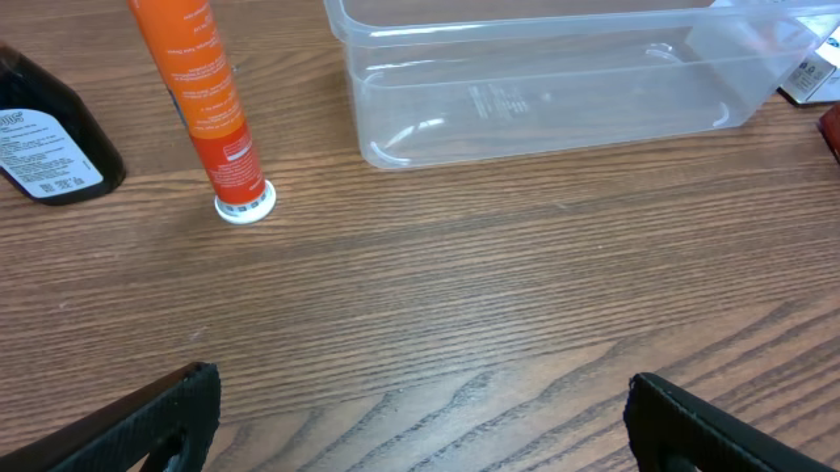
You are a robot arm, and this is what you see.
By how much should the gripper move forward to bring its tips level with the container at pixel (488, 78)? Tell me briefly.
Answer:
16.7 cm or so.
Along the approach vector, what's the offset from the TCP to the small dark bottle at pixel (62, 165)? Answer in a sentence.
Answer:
That'd be 15.0 cm.
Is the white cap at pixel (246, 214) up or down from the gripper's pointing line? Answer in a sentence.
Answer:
In gripper coordinates, pointing straight at the white cap at pixel (246, 214) requires the gripper to move down.
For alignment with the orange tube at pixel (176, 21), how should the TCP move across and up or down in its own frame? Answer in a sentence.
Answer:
Move 8.9 cm to the left and 7.5 cm up.
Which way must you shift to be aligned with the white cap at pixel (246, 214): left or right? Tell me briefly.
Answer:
Easy: left.
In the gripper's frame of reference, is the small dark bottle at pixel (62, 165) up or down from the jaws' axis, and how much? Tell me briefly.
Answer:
Roughly 0.7 cm up.
